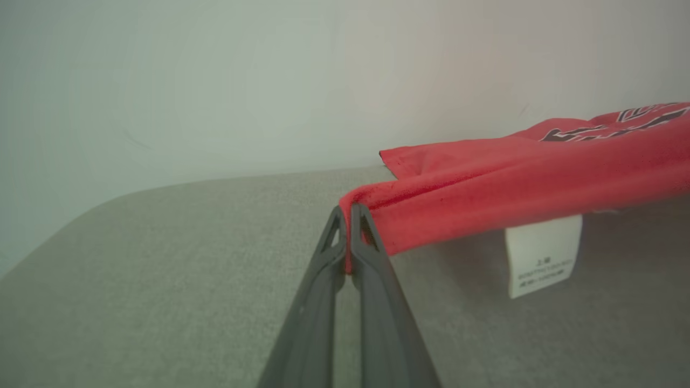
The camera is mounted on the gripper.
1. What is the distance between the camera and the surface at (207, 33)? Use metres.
Depth: 0.320 metres.
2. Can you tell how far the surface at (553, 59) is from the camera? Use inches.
The depth is 13.5 inches.
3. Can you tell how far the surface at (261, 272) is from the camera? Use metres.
Close to 0.170 metres.
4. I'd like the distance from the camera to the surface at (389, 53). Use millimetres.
341 millimetres from the camera.
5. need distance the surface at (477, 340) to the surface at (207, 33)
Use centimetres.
Best guess: 42.0 centimetres.
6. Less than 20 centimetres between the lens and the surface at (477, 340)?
yes
